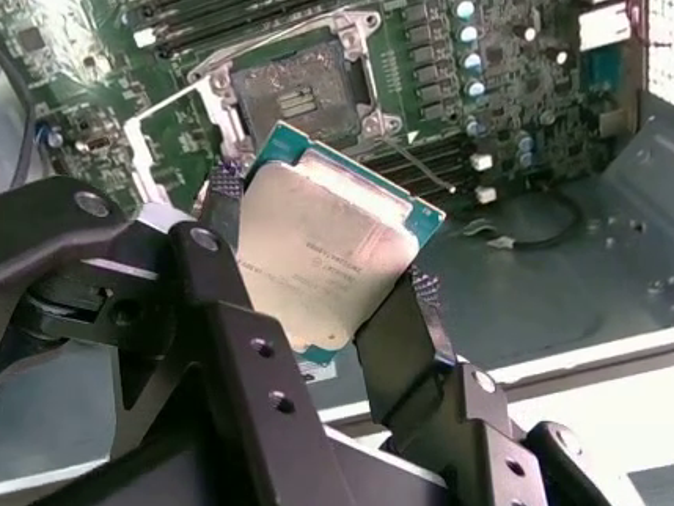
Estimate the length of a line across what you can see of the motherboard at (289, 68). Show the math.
True size ≈ 30.9 cm
Endpoints: (22, 68), (621, 68)
Apparent size = 621 - 22 = 599 px
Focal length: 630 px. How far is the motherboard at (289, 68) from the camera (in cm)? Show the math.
Distance = focal length * true size / apparent size = 630 * 30.9 / 599 = 32.5 cm
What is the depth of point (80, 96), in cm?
33.5
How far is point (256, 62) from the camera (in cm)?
32.2
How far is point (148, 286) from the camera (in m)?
0.104
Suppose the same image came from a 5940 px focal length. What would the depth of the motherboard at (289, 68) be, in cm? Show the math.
Distance = focal length * true size / apparent size = 5940 * 30.9 / 599 = 306.4 cm
